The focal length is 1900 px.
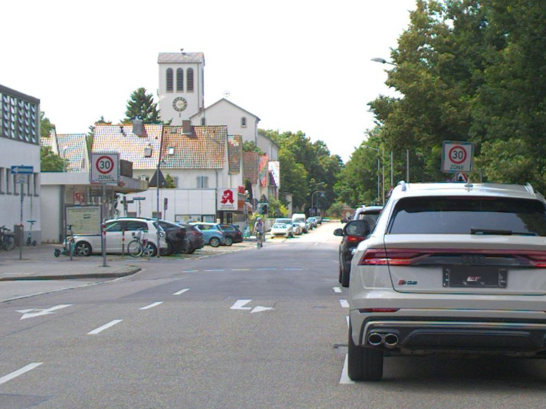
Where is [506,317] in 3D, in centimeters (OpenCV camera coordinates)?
(178, 86, 1442)

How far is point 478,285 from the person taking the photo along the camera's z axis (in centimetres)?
1448

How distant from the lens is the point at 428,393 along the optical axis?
14.9 m

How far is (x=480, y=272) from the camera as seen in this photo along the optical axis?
572 inches

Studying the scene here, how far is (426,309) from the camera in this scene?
1453cm

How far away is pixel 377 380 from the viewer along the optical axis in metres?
15.2

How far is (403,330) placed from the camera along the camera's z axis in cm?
1450

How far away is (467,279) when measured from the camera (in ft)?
47.7

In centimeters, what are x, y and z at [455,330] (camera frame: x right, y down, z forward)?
(139, 96, 1446)

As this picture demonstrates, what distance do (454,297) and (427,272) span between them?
0.28m

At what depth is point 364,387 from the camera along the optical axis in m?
15.3

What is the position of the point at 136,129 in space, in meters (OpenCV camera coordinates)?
(-4.06, -2.23, 56.37)

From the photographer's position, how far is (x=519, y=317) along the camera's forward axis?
47.3 ft
